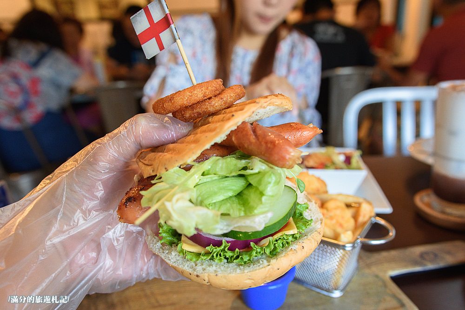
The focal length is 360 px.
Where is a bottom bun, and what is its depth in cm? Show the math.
Position in the image: (251, 269)
Endpoints: (177, 271), (319, 241)
Size in pixels = √((319 − 177)² + (271 − 241)²) = 145 px
True size ≈ 9.7 cm
Distance = focal length × true size ÷ size in pixels = 360 × 9.7 ÷ 145 = 24.1 cm
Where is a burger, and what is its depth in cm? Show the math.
Position in the image: (226, 200)
Endpoints: (126, 193), (317, 207)
Size in pixels = √((317 − 126)² + (207 − 193)²) = 192 px
True size ≈ 12.8 cm
Distance = focal length × true size ÷ size in pixels = 360 × 12.8 ÷ 192 = 24.0 cm
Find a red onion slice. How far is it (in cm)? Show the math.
Position in the image: (219, 240)
Endpoints: (187, 237), (269, 236)
Size in pixels = √((269 − 187)² + (237 − 236)²) = 82 px
True size ≈ 5.7 cm
Distance = focal length × true size ÷ size in pixels = 360 × 5.7 ÷ 82 = 25.0 cm
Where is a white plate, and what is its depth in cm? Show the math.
Position in the image: (348, 183)
Endpoints: (300, 148), (391, 206)
Size in pixels = √((391 − 300)² + (206 − 148)²) = 108 px
True size ≈ 12.5 cm
Distance = focal length × true size ÷ size in pixels = 360 × 12.5 ÷ 108 = 41.7 cm
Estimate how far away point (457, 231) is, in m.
0.369
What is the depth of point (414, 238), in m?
0.358
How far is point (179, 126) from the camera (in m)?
0.266
